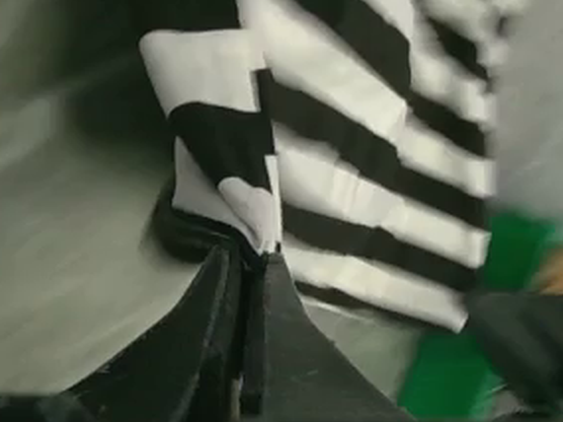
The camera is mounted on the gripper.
Q: Taking depth into account, what's the distance between the surface at 332,58 and the surface at 85,95? Give it in centimeters. Format: JSON
A: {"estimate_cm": 8.7}
Q: Need the farther of the surface at 332,58 and the surface at 236,24 from the camera. Format: JSON
A: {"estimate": "surface at 332,58"}
Q: How far away does the surface at 512,233 sit from the point where this was shot? Give it in centimeters. Format: JSON
A: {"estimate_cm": 51.8}
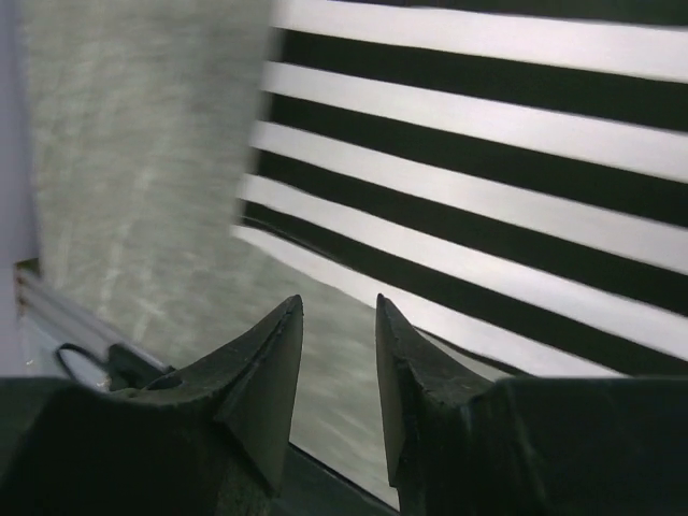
Q: Taking depth into account, what's the distance between the surface at 646,37 and the surface at 570,373? Give it in centimeters. Format: JSON
A: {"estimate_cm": 16.1}
Q: Need the farther of the surface at 646,37 and the surface at 224,302 from the camera. Format: JSON
A: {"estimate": "surface at 224,302"}
Q: How far away does the surface at 611,219 sit from the point where this was shot? Give it in centimeters. Format: JSON
A: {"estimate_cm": 19.8}
